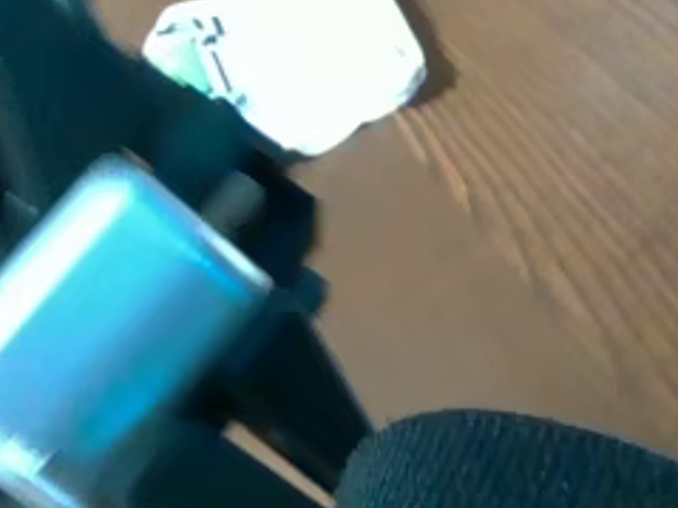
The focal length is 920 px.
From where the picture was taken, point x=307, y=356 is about 7.1 inches away.
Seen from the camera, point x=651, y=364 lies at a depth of 20.0 inches.
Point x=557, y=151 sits 24.6 inches from the camera.
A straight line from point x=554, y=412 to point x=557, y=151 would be 7.8 inches long.
